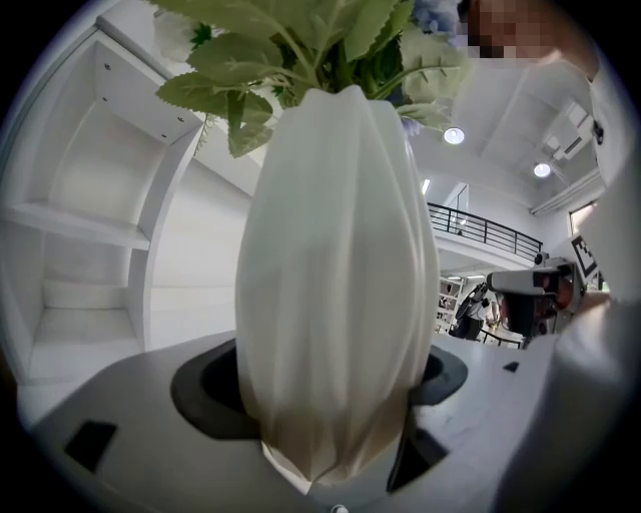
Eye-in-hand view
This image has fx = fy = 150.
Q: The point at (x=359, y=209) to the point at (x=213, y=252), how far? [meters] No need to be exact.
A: Around 0.71 meters, point to point.
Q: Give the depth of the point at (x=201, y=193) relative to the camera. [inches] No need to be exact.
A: Roughly 18 inches from the viewpoint.
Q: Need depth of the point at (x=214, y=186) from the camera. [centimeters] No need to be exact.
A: It's 49 centimeters away.
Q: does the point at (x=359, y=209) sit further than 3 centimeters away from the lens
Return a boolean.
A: true
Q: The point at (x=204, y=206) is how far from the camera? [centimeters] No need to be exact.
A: It's roughly 48 centimeters from the lens.
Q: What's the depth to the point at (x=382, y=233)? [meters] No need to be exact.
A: 0.06 meters from the camera.
